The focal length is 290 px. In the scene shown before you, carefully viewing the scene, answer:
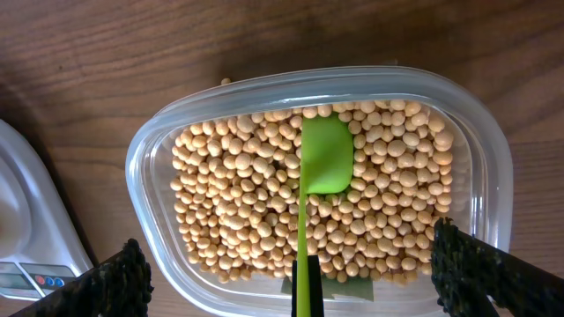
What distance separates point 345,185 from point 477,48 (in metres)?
0.098

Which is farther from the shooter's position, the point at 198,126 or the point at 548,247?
the point at 548,247

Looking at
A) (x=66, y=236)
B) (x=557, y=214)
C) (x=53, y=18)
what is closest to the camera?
(x=557, y=214)

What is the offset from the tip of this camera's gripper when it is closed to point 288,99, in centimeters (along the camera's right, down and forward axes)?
(0.4, -5.6, 1.1)

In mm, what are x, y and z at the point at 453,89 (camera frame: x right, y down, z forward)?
(55, -22, 90)

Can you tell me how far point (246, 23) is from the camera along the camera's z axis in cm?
16.9

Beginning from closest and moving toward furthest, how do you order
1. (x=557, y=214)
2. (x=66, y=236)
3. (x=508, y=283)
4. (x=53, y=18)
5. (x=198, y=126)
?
(x=508, y=283)
(x=198, y=126)
(x=557, y=214)
(x=53, y=18)
(x=66, y=236)

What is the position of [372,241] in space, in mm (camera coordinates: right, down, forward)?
(47, 43, 144)

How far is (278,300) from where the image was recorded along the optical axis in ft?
0.497

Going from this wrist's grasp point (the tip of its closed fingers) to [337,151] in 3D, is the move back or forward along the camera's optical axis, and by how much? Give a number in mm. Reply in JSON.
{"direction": "forward", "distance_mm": 37}

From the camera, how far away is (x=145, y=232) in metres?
0.146

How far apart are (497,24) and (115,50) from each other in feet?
0.751

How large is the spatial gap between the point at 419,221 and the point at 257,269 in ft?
0.296

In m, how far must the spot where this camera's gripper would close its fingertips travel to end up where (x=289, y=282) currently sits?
0.070

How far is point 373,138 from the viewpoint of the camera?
0.130m

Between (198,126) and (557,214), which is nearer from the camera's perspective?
(198,126)

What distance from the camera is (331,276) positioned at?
15.1 centimetres

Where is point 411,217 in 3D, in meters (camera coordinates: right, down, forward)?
(0.062, 0.029, 0.134)

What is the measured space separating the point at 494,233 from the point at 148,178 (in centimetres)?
14.9

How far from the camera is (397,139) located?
12.8 cm

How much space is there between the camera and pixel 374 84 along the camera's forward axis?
0.097 m

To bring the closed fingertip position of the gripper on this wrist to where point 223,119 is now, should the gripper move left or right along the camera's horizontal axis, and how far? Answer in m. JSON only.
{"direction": "left", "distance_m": 0.027}

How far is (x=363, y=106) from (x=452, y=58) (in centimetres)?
6.7

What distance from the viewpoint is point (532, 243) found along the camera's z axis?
0.563 feet

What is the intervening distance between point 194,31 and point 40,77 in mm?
143

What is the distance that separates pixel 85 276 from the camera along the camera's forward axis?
7.2 cm

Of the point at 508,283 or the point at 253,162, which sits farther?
the point at 253,162
